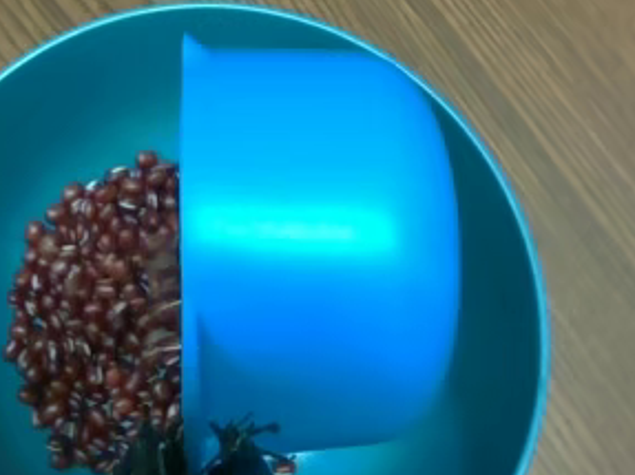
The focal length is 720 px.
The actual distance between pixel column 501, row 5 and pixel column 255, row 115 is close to 10.0 inches.
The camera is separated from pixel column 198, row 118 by 4.6 inches.
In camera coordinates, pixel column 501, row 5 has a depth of 13.3 inches.
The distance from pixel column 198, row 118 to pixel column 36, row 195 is 4.9 inches.
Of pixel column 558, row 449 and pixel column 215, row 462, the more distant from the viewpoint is pixel column 558, row 449.
